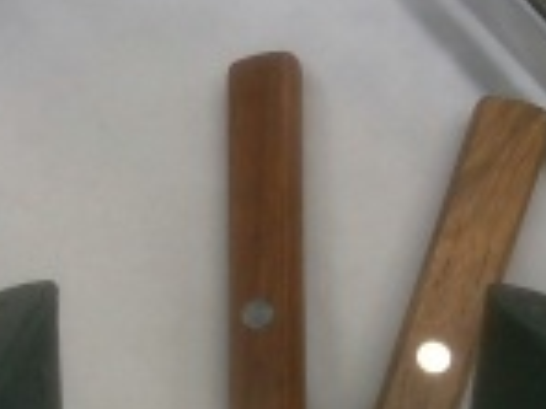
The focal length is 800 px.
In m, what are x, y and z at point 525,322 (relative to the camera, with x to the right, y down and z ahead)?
(0.028, 0.013, 0.091)

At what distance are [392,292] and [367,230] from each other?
0.049ft

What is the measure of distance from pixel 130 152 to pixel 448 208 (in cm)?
7.0

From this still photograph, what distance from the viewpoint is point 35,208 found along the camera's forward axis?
0.574 feet

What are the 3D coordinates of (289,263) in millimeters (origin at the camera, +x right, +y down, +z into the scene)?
(3, 12, 157)

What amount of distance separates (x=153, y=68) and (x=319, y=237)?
5.8cm

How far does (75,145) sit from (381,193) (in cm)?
6.9

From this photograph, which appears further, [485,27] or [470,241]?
[485,27]

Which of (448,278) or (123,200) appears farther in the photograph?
(123,200)

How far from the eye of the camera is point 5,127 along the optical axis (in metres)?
0.184

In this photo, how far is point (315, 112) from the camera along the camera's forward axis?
7.31 inches

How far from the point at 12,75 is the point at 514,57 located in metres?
0.117

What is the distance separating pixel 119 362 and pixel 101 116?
2.35 inches

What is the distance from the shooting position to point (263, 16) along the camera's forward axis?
0.198 metres

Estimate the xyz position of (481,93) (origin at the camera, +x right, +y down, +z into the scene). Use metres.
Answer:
(0.046, -0.024, 0.187)

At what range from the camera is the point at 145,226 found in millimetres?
173

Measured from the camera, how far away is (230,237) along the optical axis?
0.163m

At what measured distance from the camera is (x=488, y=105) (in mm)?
174

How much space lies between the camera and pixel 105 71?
0.191 metres

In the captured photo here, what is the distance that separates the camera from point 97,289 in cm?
16.6
